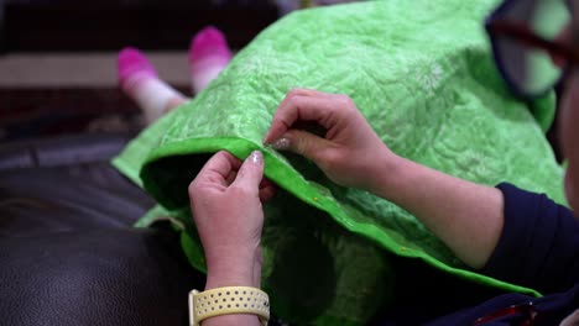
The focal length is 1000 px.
### The pink sock at pixel (145, 84): less than 0.79 m from camera?
no

### Estimate the distance between the camera and pixel (253, 124). Reply in plain English.
The camera is separated from pixel (253, 124) by 1.13 m.

### How far does the camera sit from pixel (455, 26)? Reply in plain English.
Seen from the camera, pixel (455, 26) lies at a depth of 1.40 m.

### Pixel (250, 147) closer than pixel (374, 48)?
yes

